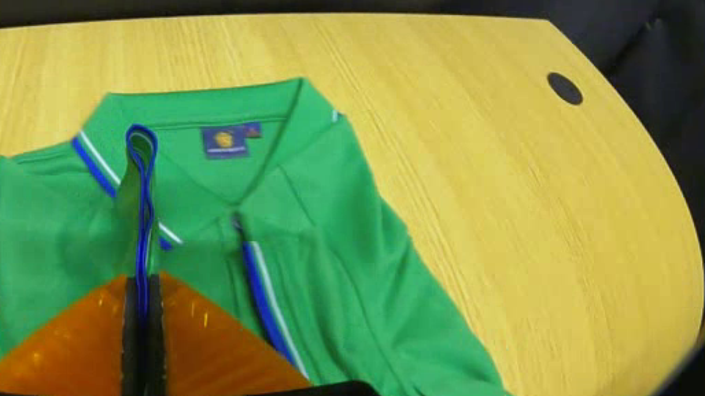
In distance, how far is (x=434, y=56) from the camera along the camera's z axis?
1.280ft

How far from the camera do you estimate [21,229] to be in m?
0.182

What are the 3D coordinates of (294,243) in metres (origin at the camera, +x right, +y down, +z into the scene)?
(-0.030, 0.027, 0.236)

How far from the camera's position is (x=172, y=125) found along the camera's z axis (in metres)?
0.253

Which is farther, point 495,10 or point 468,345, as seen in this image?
point 495,10

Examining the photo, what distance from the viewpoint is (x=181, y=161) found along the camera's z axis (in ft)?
0.800

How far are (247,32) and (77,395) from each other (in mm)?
335

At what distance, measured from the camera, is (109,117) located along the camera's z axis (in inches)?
9.21

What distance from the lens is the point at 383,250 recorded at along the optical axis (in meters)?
0.255

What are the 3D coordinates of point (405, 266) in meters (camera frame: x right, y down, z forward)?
(0.033, 0.045, 0.257)

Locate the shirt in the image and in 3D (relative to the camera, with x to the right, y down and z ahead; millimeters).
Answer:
[320,263], at (-15, 39, 235)

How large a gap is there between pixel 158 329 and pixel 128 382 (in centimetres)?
2.5

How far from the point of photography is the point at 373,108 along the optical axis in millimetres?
327

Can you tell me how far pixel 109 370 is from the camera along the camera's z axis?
8.5 cm

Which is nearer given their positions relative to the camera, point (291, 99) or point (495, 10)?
point (291, 99)

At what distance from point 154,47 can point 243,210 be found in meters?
0.175

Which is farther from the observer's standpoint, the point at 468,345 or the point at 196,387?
the point at 468,345

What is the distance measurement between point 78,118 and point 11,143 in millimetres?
49
